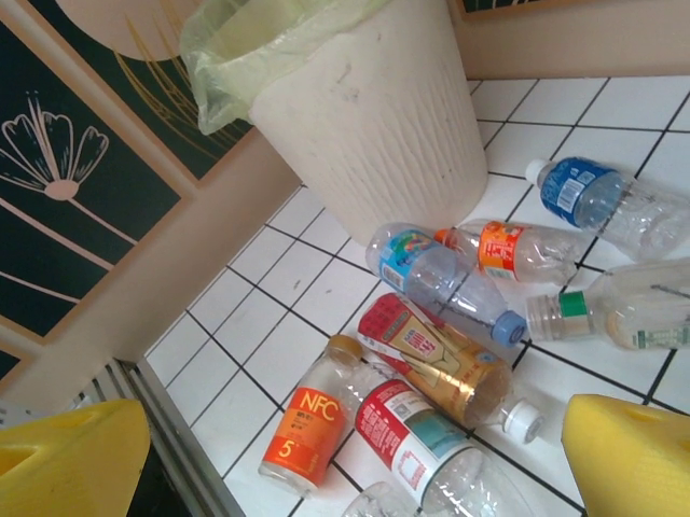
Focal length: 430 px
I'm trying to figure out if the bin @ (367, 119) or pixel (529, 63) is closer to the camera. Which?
the bin @ (367, 119)
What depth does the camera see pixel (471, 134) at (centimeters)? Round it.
49 centimeters
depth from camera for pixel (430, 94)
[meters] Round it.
0.41 meters
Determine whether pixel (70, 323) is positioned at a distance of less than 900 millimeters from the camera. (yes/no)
yes
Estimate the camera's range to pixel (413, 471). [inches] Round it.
13 inches
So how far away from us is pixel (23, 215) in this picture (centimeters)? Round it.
60 centimeters
